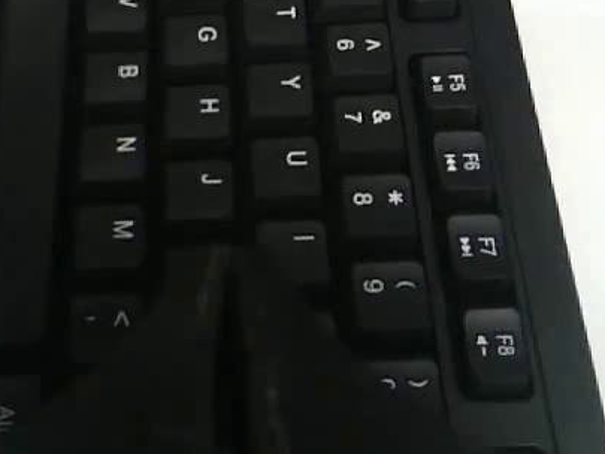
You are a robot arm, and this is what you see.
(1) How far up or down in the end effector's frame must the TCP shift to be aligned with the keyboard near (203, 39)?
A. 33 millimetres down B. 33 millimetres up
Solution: B
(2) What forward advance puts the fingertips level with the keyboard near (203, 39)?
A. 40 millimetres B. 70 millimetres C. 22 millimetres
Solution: B
